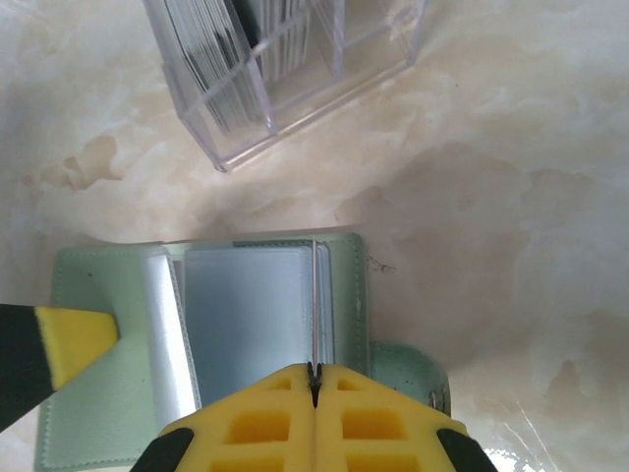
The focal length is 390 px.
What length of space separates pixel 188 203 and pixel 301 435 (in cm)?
14.3

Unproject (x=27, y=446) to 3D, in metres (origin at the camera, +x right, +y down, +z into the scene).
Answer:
(-0.163, 0.117, 0.217)

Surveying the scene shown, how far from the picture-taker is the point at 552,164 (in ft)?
0.426

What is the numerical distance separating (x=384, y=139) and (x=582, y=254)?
0.079 metres

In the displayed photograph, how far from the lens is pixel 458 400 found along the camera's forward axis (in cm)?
13.8

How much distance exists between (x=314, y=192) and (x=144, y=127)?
100mm

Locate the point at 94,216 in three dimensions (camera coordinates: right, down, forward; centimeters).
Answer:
(-11.8, -1.3, 20.6)

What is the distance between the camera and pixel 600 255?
124 mm

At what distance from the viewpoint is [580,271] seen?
0.126 meters

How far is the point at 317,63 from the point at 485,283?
0.363 ft

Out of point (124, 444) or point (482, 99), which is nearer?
point (482, 99)

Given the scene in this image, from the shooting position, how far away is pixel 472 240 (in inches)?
5.43

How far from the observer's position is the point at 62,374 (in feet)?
0.523

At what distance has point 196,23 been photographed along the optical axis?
0.115 metres

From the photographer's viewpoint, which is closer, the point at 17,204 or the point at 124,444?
the point at 124,444

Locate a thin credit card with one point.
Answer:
(314, 295)

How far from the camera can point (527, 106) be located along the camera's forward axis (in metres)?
0.133

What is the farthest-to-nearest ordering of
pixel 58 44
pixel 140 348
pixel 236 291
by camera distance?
pixel 58 44, pixel 140 348, pixel 236 291
